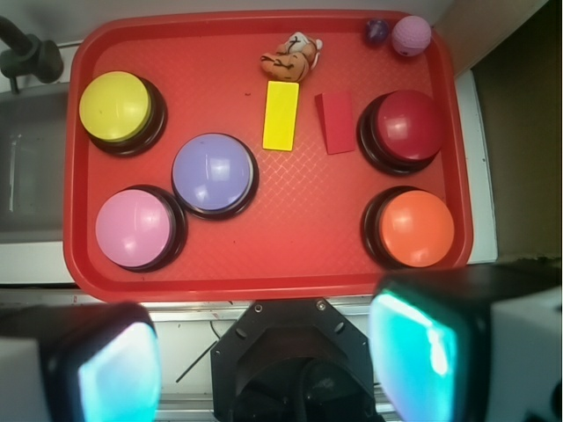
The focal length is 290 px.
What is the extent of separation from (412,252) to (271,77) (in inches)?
8.96

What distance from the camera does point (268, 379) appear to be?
204 millimetres

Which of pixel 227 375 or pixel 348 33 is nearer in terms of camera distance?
pixel 227 375

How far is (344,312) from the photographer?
28.9 cm

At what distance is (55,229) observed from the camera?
29.9cm

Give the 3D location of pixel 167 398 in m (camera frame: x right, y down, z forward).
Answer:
(-0.102, 0.187, 0.284)

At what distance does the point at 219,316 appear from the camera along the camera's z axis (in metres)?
0.290

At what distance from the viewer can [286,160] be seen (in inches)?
11.85

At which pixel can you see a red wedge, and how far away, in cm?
[334,121], 29.1 cm

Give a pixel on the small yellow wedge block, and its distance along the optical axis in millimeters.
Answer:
[281,115], 288 millimeters

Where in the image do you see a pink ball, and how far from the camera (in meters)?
(411,36), 0.280 meters

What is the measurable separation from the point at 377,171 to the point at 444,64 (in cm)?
14.3

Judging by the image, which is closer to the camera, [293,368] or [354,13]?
[293,368]

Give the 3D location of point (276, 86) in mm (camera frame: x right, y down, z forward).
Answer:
(9, -126, 282)

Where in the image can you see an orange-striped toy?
(292, 57)

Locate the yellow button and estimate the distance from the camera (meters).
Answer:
(119,107), 0.276 meters

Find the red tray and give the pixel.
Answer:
(290,265)

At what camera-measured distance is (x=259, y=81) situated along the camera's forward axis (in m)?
0.308

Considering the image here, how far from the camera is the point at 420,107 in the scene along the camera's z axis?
0.271 m

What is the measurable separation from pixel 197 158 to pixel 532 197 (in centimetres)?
32.1

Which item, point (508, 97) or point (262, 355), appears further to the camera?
point (508, 97)

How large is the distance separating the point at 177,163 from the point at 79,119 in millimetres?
126

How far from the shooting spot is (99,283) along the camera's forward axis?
0.283 meters
